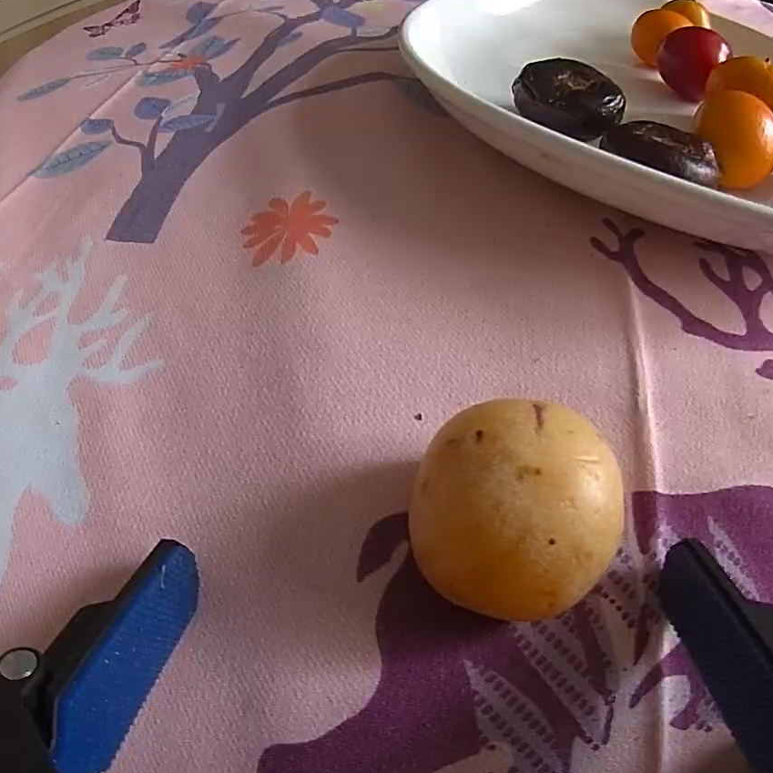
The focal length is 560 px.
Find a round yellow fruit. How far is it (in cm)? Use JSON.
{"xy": [518, 484], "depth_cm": 9.1}
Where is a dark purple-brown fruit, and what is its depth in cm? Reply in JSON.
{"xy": [569, 98], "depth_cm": 17.9}
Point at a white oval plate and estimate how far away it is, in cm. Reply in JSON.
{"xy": [468, 41], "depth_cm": 23.4}
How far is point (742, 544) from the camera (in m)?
0.114
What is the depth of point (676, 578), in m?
0.101
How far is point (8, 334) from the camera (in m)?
0.148
